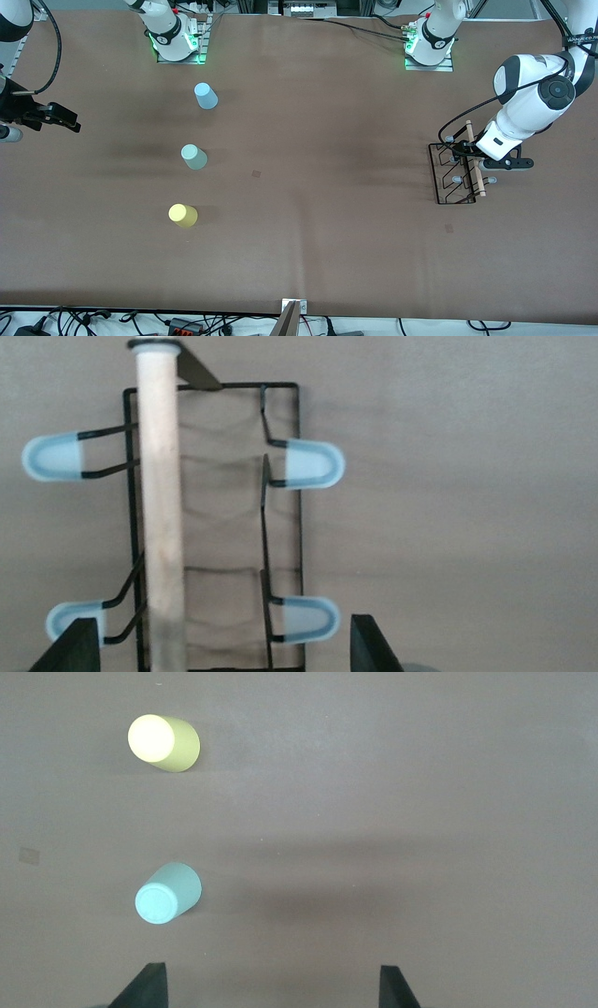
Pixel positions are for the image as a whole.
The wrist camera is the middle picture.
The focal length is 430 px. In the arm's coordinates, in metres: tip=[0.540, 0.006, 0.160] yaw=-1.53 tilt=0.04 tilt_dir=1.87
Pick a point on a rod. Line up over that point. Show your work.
Rod: at (160, 502)
Going straight down, the gripper lands at: (249, 522)
Gap right in the image ~ -0.022 m
Gap up in the image ~ 0.049 m
Image right, in the arm's axes = (cos(yaw), sin(yaw)) = (cos(-1.53), sin(-1.53)) = (0.041, -0.999)
Image up, in the arm's axes = (-sin(yaw), cos(yaw)) = (0.999, 0.041)
Move = gap right * image right + gap up * image up = -0.022 * (0.041, -0.999) + 0.049 * (0.999, 0.041) = (0.048, 0.024) m
Goal = tip + move = (0.540, 0.006) + (0.048, 0.024) = (0.588, 0.030) m
Distance to move = sqrt(0.048**2 + 0.024**2) = 0.054 m
Lined up to begin with (within 0.02 m)? 0.054 >= 0.02, so no
